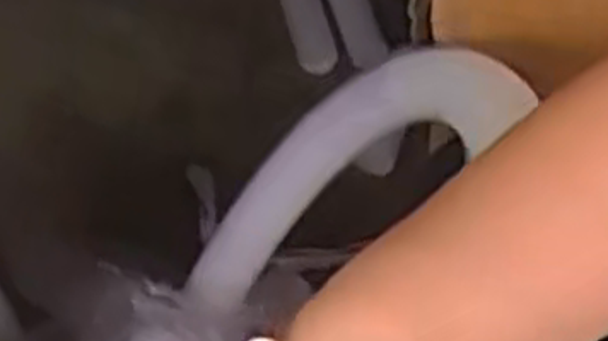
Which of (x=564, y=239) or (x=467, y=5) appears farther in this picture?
(x=467, y=5)

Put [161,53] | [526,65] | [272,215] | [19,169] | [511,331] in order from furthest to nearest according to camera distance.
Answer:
[161,53] → [19,169] → [272,215] → [526,65] → [511,331]

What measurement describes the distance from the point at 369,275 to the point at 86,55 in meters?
1.08

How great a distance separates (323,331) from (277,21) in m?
1.09

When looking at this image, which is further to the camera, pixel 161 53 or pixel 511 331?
pixel 161 53

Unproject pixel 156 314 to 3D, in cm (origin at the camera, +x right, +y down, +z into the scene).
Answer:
(-10.5, 10.3, 88.8)

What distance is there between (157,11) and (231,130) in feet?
0.52

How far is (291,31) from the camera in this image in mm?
1386

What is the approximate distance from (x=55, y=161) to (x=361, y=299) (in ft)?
3.16

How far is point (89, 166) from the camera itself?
1.25 metres

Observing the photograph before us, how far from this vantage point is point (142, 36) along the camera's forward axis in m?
1.38

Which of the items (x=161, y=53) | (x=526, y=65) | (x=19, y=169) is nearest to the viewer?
(x=526, y=65)

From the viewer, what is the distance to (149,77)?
1.37 meters

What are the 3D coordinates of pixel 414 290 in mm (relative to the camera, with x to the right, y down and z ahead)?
(29, 32, 327)

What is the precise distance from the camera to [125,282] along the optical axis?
909mm

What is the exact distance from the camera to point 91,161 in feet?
4.11

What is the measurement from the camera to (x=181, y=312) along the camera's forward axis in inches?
35.46

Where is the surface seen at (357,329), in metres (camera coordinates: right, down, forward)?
(0.014, 0.041, 0.317)

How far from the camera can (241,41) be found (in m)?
1.38

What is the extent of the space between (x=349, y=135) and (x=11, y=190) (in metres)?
0.53

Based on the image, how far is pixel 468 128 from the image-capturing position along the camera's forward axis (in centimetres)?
73.7

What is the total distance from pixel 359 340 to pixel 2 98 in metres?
1.12
